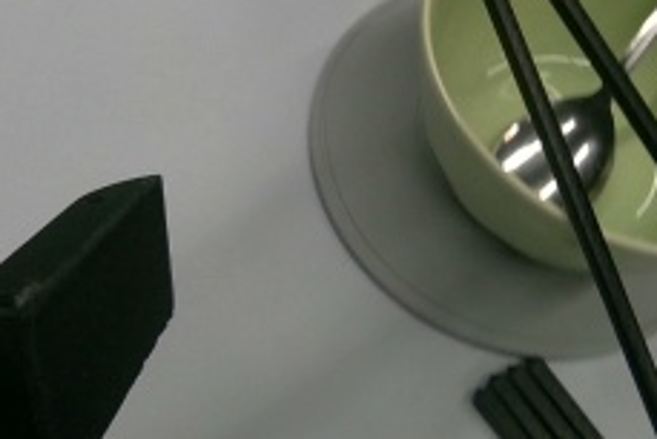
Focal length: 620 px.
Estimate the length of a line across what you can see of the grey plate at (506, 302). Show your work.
Real span ~ 13.0 cm
Edge pixels: (339, 46), (521, 354)
Apparent span = sqrt((521 - 339)**2 + (354 - 46)**2) = 358 px
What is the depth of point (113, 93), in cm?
22.4
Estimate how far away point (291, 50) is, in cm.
24.3
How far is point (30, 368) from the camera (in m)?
0.061
